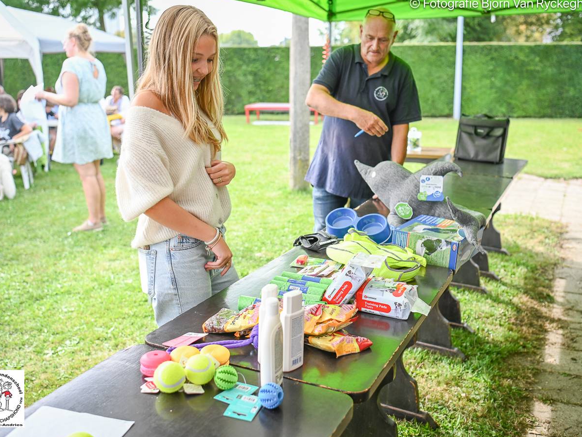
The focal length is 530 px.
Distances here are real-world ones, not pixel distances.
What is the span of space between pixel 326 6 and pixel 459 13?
1.04 m

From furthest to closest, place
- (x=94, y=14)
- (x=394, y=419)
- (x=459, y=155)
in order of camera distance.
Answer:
1. (x=94, y=14)
2. (x=459, y=155)
3. (x=394, y=419)

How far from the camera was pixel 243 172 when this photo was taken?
8263mm

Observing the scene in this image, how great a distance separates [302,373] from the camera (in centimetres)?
129

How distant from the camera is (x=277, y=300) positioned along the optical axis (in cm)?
116

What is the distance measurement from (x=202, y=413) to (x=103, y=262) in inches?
144

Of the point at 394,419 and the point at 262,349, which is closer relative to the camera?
the point at 262,349

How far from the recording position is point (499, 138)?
4.37 metres

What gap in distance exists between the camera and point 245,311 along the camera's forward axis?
152 centimetres

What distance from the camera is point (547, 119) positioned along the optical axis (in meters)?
15.1

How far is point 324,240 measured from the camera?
2.19 metres

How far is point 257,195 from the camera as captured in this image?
22.4ft

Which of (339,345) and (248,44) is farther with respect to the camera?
(248,44)

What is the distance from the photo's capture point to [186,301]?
71.5 inches

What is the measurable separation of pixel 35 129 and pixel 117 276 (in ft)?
16.3

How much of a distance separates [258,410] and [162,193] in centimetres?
75

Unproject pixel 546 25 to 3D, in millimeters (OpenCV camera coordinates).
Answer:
(11698, -8837, 24293)

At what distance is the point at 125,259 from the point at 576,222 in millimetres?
4607

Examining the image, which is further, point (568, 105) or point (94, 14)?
point (94, 14)

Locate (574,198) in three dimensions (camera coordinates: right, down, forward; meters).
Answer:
(3.52, -0.25, 6.59)

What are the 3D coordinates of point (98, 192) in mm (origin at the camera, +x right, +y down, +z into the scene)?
(-1909, -255, 5333)

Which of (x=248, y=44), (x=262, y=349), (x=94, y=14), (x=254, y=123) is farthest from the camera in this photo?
(x=94, y=14)

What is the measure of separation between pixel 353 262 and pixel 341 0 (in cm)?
283
